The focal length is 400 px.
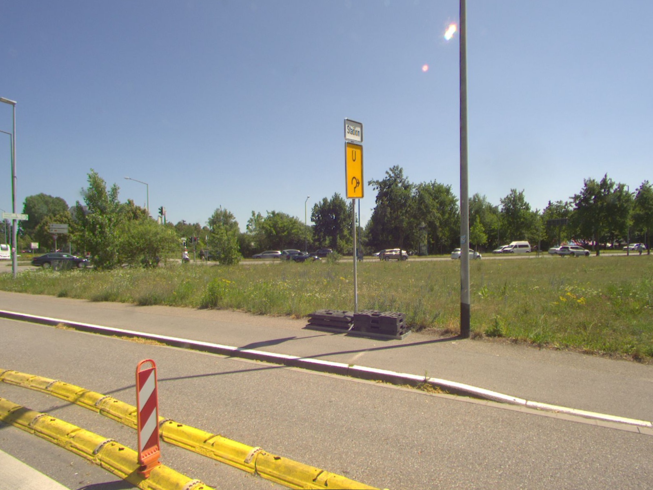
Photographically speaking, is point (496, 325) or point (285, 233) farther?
point (285, 233)

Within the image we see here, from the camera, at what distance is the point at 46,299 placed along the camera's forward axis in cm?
1234

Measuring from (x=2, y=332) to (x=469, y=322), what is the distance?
8.87 metres

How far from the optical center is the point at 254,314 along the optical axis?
29.2 feet

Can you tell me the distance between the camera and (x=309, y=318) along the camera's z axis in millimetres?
8150

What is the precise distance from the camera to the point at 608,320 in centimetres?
677

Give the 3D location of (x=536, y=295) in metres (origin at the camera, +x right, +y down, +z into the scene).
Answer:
(5.97, 1.39, 11.28)

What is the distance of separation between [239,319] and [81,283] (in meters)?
8.97

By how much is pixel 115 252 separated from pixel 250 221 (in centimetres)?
4513

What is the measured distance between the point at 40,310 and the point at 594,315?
12371mm

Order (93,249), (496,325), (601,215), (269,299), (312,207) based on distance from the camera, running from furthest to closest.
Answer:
(312,207)
(601,215)
(93,249)
(269,299)
(496,325)

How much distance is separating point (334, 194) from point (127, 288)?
58364 mm

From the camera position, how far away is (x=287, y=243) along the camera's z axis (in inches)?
2952

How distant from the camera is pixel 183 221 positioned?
59.8 meters

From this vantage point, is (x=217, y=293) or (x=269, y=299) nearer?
(x=269, y=299)

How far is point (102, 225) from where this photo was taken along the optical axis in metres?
24.7

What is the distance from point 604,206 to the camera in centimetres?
5267

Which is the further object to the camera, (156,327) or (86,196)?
(86,196)

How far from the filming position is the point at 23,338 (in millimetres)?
7358

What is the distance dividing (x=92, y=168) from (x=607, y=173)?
192ft

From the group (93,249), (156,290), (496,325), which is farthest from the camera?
(93,249)

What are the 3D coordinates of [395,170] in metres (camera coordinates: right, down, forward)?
(7.95, -8.22, 46.16)

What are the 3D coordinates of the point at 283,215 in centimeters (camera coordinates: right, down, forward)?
(-793, -516, 7317)
